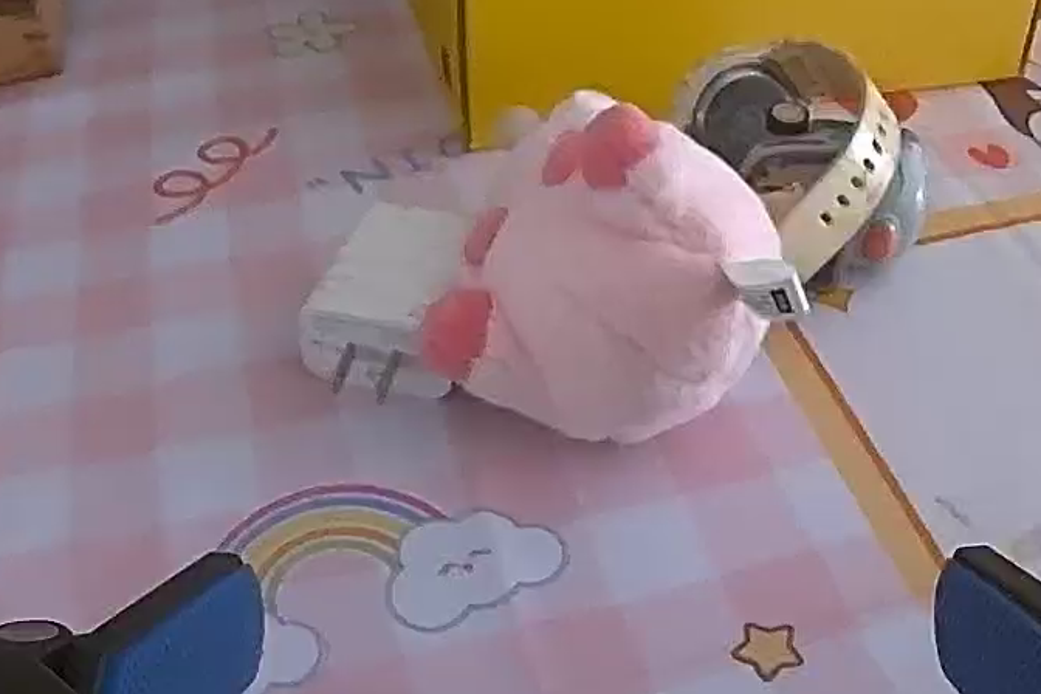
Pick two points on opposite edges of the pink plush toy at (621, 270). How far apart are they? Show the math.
Actual span ≈ 7.9 cm
Opposite edges: (544, 423), (690, 138)
Apparent span = sqrt((690 - 544)^2 + (423 - 138)^2) = 320 px
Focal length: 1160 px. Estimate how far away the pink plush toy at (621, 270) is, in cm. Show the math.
Depth = focal length * actual span / apparent span = 1160 * 7.9 / 320 = 28.6 cm
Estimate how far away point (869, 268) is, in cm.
36.6
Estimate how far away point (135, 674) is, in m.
0.100
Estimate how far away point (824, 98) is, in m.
0.350
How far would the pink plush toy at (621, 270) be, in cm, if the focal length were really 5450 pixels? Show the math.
Depth = focal length * actual span / apparent span = 5450 * 7.9 / 320 = 134.5 cm
